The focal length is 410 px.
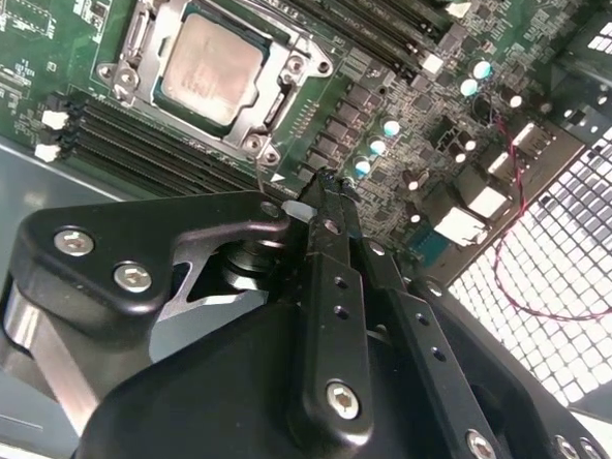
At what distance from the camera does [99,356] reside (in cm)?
6.5

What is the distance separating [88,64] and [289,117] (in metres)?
0.10

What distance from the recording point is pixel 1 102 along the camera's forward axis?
21.1 centimetres

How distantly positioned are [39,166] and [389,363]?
8.78 inches

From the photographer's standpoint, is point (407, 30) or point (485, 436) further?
point (407, 30)

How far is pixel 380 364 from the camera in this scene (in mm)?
83

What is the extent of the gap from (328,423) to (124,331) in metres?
0.04

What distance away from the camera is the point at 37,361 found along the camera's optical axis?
0.07 metres

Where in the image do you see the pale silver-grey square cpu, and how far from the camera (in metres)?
(207, 65), 0.192 metres

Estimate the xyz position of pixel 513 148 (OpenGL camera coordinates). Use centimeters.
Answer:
(10.3, 4.0, -20.3)

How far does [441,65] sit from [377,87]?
3.4 centimetres

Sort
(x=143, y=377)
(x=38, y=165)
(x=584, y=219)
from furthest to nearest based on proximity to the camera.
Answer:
(x=38, y=165) → (x=584, y=219) → (x=143, y=377)

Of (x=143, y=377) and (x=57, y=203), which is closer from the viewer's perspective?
(x=143, y=377)

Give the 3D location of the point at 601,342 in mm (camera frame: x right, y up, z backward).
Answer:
(104, -40, -145)

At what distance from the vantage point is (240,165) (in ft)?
0.76

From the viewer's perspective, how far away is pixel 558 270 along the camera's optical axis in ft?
0.56

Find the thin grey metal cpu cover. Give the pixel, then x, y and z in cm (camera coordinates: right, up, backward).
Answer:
(281,95), at (-1.2, 6.7, -20.3)

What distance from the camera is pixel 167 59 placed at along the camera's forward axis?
0.19 metres

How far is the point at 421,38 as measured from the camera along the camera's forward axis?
187 mm
